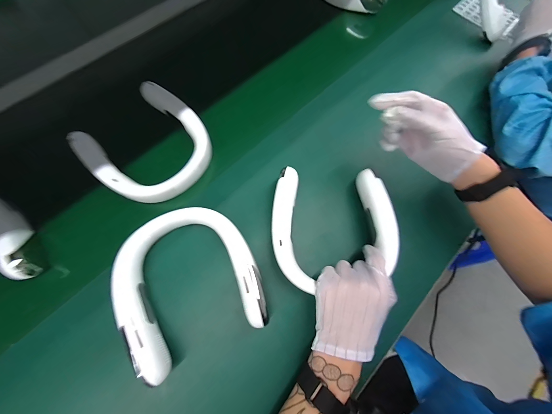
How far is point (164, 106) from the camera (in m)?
0.384
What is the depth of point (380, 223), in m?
0.339
